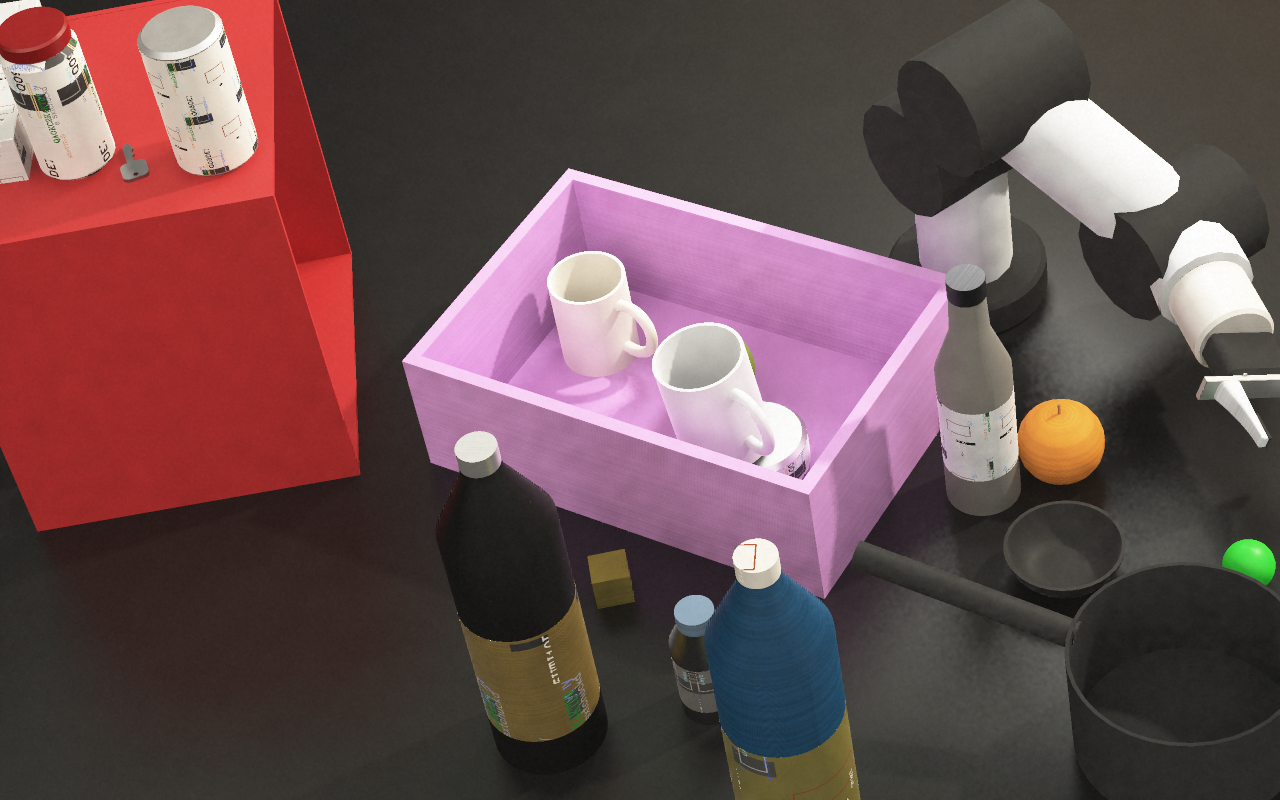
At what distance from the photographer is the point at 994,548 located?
220.3cm

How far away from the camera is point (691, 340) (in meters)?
2.243

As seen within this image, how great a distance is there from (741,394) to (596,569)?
18.1 centimetres

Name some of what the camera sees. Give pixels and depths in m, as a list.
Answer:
- key [133,166]: 2.197 m
- jar [55,94]: 2.136 m

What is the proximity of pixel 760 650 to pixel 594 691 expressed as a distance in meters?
0.287

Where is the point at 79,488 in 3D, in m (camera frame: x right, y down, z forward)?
(-0.471, 0.074, 2.345)

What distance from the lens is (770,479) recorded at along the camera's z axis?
212.6 centimetres

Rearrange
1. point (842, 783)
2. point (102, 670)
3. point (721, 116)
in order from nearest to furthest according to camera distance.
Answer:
point (842, 783)
point (102, 670)
point (721, 116)

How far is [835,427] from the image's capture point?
2320 mm

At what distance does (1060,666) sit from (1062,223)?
1.658ft

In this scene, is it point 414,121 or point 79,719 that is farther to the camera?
point 414,121

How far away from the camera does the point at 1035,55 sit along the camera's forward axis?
2.169m

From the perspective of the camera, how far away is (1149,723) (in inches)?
80.86

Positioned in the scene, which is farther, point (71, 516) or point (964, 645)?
point (71, 516)

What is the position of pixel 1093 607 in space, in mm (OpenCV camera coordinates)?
(331, 151, 2034)

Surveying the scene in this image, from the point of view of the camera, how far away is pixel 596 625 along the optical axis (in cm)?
220.7

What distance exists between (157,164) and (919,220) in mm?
634

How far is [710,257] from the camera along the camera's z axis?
2.388 m
